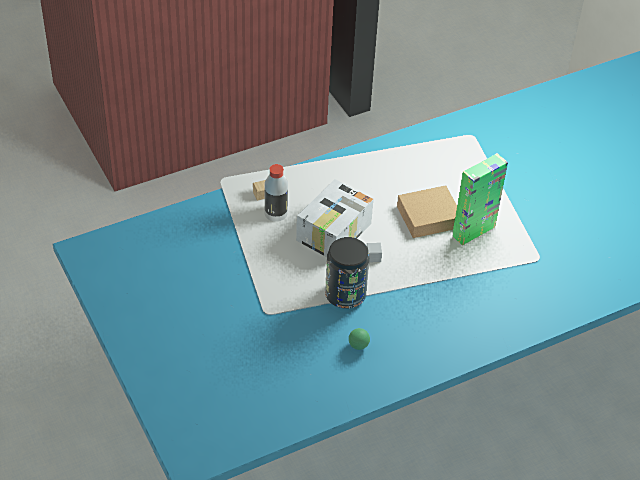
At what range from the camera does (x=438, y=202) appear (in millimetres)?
2744

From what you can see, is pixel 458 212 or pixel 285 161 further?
pixel 285 161

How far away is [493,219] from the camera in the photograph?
272.1 centimetres

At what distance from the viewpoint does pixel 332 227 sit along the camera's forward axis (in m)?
2.625

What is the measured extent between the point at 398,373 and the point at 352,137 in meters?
1.622

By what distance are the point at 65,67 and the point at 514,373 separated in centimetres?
163.1

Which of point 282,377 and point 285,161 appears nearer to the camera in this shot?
point 282,377

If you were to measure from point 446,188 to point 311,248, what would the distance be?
1.096ft

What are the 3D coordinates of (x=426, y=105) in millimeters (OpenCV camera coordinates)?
(344, -435, 4105)

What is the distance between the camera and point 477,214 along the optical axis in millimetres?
2664

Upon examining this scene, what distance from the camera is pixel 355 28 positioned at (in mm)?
3790

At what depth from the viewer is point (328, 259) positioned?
2514 mm

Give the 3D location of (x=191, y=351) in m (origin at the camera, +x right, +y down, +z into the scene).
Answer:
(-0.252, 0.219, 2.495)

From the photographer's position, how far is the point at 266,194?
2.694 m

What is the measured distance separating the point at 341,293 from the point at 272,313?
14.7 cm

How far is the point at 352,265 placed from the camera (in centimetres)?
248.2

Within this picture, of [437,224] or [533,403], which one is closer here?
[437,224]
